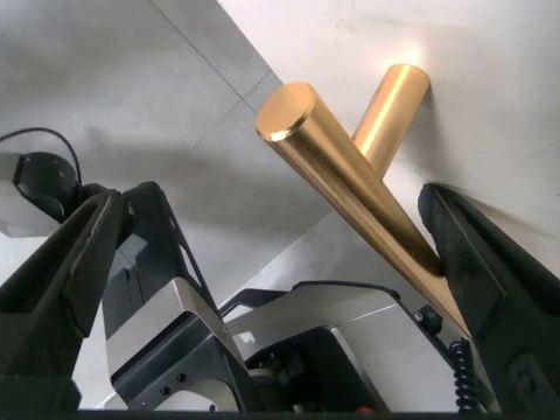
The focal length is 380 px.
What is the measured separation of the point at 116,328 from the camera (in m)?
0.46

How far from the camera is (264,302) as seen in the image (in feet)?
2.31

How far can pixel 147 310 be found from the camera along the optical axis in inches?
17.62

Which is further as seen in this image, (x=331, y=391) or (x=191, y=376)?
(x=331, y=391)

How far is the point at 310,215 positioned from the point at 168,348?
22.29 inches

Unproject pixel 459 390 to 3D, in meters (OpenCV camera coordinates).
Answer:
(0.254, 0.258, 0.567)

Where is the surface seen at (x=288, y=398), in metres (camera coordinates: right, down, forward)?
(0.012, 0.297, 0.599)

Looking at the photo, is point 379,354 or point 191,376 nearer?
point 191,376

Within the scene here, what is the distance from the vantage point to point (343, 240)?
35.82 inches

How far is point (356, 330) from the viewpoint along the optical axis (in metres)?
0.63

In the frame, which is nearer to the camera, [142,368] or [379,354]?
[142,368]

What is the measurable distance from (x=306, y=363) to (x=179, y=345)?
0.27m

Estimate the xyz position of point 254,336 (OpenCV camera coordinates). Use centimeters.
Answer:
(-4.5, 22.0, 65.9)

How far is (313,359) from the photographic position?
621mm

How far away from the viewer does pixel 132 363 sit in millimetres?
426

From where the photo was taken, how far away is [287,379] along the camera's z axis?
61.9 centimetres

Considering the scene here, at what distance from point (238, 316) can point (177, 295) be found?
28.3 cm

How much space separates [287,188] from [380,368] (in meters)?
0.41

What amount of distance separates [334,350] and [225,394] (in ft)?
0.85

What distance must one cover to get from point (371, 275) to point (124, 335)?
544 mm

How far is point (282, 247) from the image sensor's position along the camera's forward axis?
0.99 metres
